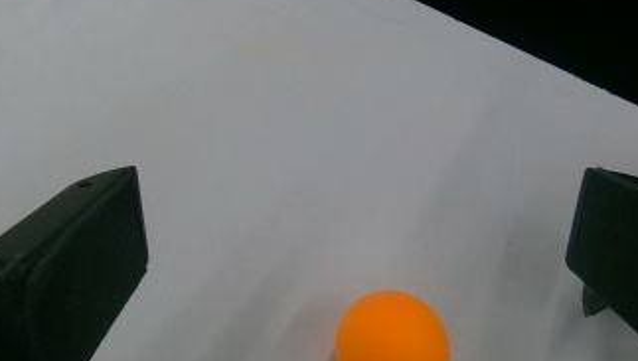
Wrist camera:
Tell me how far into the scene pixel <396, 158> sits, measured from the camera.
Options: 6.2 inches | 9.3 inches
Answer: 9.3 inches
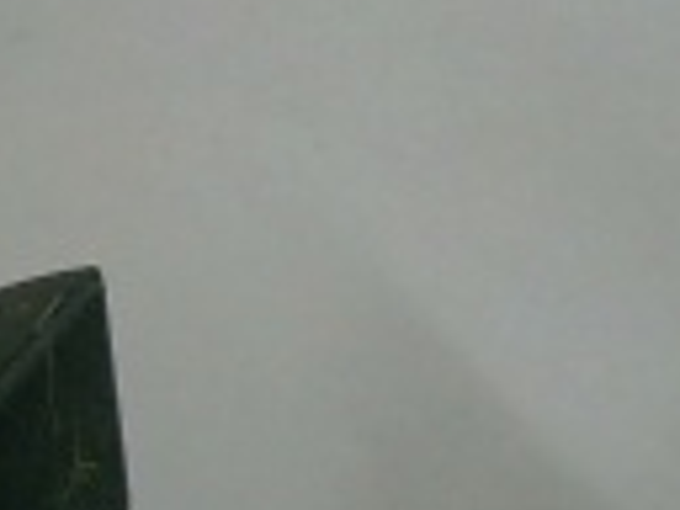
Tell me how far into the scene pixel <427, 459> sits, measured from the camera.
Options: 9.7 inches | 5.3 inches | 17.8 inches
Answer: 5.3 inches
